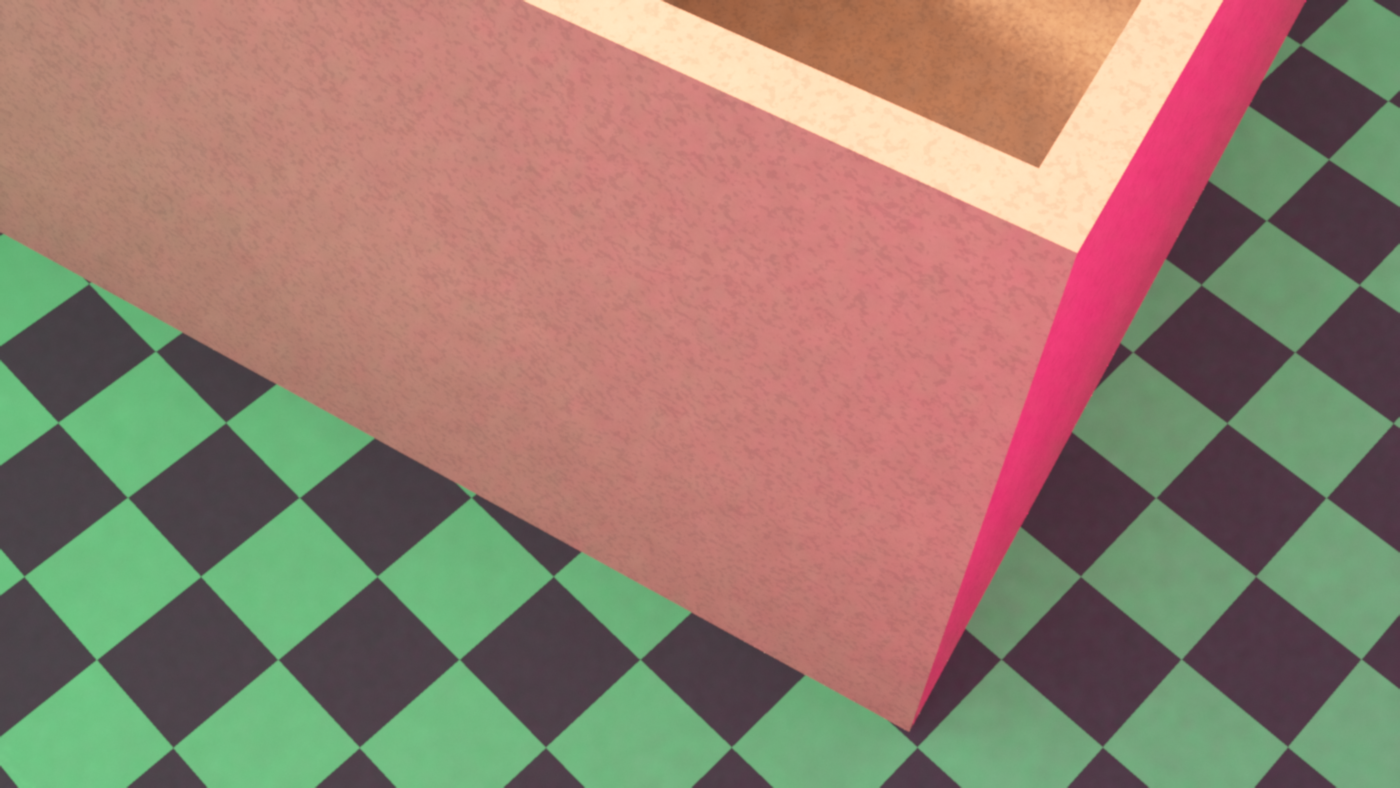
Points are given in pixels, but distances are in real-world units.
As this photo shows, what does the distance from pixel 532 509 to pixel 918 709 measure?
9.1cm

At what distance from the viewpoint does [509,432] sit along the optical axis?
32.8 centimetres

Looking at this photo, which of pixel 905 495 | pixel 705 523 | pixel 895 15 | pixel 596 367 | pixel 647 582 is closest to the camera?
pixel 905 495

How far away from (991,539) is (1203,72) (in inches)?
3.65

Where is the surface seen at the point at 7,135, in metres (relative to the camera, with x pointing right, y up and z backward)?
(-0.145, 0.054, -0.347)

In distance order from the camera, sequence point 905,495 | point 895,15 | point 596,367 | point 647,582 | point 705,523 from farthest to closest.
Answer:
point 895,15 > point 647,582 > point 705,523 > point 596,367 > point 905,495

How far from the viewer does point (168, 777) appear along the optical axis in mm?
333

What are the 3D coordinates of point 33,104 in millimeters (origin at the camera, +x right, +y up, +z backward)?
(-131, 57, -326)

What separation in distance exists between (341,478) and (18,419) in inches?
3.00

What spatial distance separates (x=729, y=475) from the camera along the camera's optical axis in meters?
0.29

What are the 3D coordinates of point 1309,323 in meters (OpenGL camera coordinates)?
(0.144, 0.017, -0.390)

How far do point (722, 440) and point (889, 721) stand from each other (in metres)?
0.09

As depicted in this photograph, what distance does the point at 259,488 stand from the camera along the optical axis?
0.37 meters

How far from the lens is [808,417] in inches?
10.14

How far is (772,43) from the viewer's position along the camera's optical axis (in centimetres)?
42.9

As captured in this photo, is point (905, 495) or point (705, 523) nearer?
point (905, 495)

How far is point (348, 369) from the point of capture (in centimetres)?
34.8

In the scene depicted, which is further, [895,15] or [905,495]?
[895,15]

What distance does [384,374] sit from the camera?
0.34 metres

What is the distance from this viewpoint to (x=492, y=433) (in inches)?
13.11

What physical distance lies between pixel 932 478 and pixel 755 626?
9.7cm

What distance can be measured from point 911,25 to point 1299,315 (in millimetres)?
123

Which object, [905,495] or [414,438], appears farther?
[414,438]
